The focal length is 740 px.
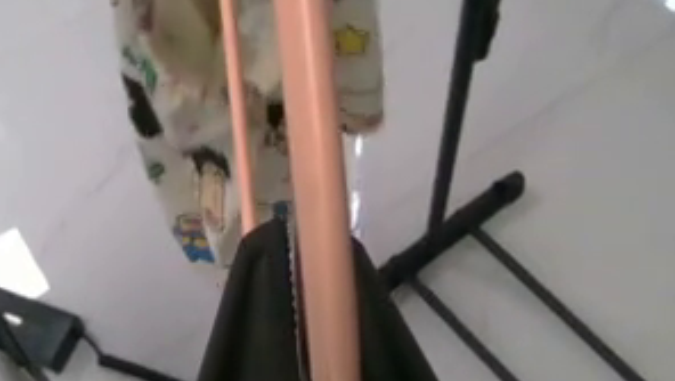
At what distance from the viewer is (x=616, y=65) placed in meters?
1.514

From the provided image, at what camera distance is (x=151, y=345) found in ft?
3.957

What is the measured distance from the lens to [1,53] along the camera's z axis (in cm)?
156.9

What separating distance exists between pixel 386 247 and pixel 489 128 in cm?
31.6

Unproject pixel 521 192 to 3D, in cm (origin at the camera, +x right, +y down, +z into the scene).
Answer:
(31.2, 0.8, 135.1)

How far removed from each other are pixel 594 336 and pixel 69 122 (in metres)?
1.049

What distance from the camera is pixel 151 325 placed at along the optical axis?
1.225 m

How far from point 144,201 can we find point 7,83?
0.453 m

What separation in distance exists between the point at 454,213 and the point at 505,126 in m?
0.237

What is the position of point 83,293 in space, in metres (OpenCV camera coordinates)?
(-0.452, 0.181, 1.256)

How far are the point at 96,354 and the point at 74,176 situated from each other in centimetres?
38.0

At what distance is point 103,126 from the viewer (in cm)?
146.2

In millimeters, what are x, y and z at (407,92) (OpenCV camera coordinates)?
(128, -187, 1498)

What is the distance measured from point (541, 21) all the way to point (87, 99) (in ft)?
3.051

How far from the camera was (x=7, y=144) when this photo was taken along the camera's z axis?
1.436 metres

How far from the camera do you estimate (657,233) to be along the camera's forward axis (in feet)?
4.321

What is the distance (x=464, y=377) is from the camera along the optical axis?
118.0 centimetres

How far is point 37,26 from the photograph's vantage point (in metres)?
1.609
